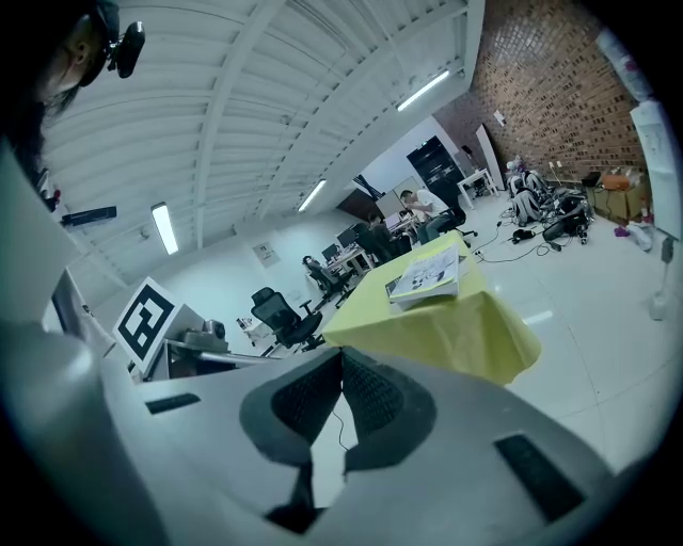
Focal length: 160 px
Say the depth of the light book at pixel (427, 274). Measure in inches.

17 inches

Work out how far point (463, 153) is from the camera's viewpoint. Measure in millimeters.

4025 millimeters

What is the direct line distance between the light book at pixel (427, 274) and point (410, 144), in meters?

6.42 meters

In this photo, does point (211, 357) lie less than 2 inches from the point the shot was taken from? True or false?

false

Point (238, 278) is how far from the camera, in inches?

126 inches

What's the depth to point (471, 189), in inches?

152 inches

